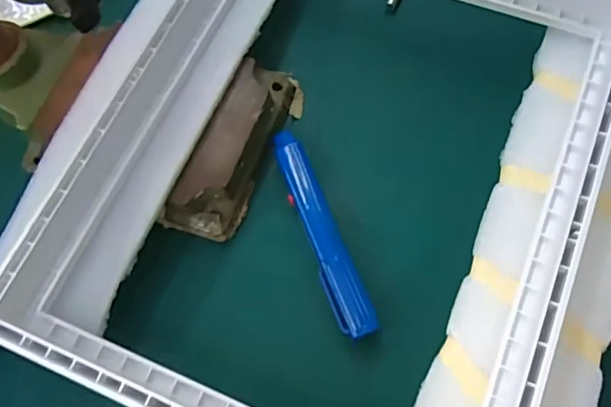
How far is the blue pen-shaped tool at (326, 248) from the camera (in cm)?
33.0
